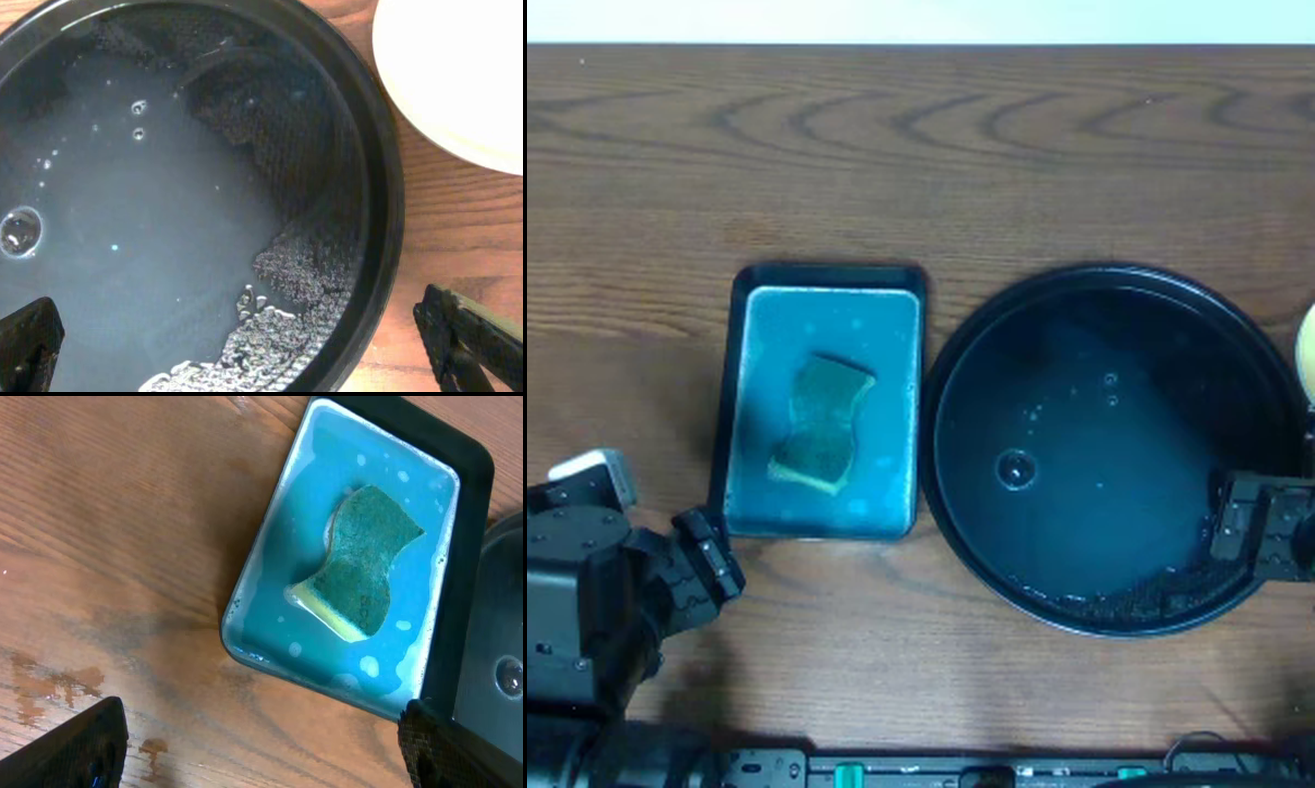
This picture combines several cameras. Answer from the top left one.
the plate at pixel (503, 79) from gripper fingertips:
251 mm
